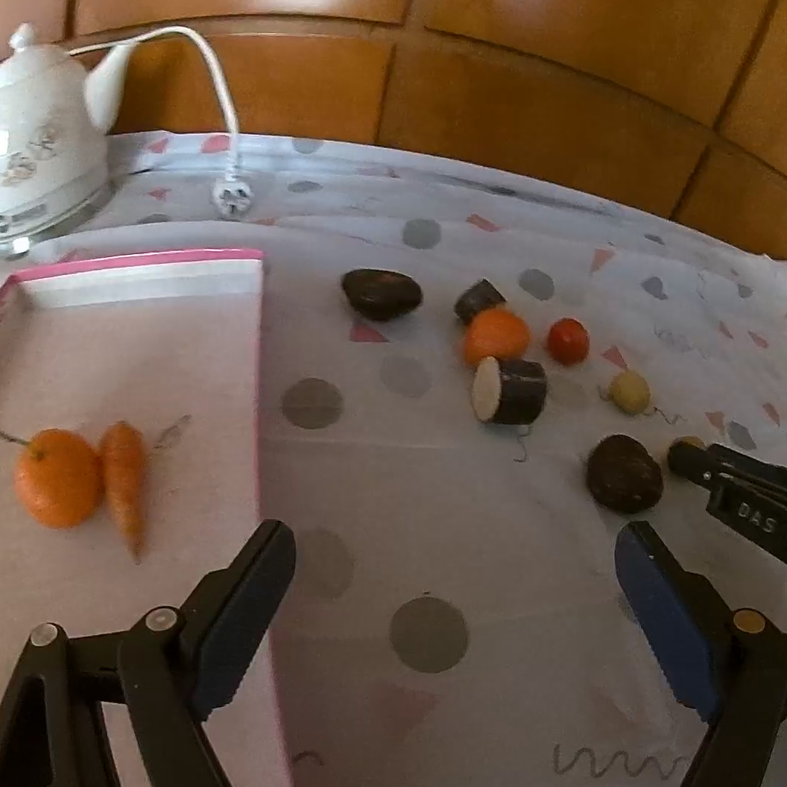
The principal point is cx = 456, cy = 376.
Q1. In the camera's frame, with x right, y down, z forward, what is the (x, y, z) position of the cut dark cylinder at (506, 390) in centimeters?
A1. [2.5, -0.3, 22.3]

